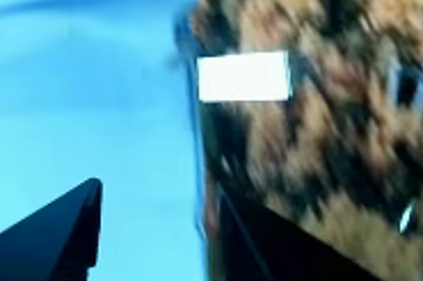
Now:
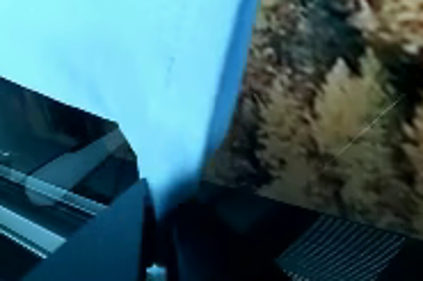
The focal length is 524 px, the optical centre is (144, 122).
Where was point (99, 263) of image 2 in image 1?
on the gripper
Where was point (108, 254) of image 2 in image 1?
on the gripper
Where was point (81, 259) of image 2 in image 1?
on the gripper
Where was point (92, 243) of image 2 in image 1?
on the gripper
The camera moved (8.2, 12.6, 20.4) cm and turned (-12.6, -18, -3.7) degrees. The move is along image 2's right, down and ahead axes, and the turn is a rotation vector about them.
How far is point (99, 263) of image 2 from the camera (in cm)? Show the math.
Match in image 1: it moves with the camera, so can't triangulate
Estimated depth ≈ 10.3 cm
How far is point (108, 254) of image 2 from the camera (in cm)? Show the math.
Match in image 1: it moves with the camera, so can't triangulate
Estimated depth ≈ 10.7 cm
